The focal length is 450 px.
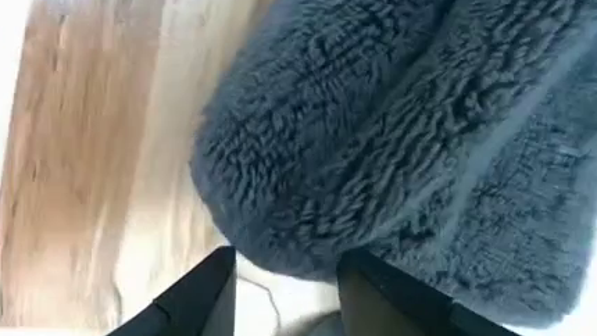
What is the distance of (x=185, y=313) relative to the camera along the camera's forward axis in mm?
66

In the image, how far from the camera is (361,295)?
0.090m

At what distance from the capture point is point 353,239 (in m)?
0.127

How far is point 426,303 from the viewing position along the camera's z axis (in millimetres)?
76

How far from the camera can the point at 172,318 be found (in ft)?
0.211
